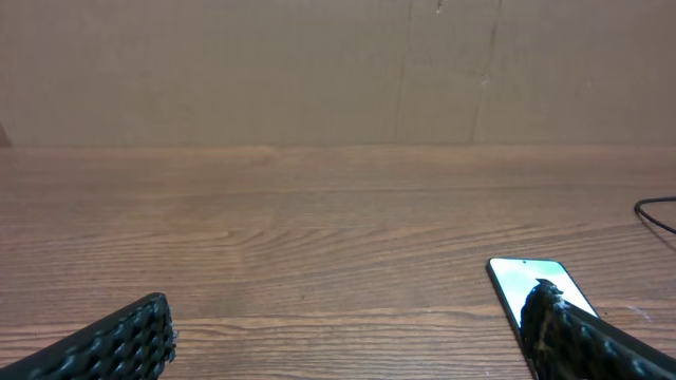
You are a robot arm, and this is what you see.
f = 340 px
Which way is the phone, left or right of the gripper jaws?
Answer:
right
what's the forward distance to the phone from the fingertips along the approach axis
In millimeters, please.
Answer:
192mm
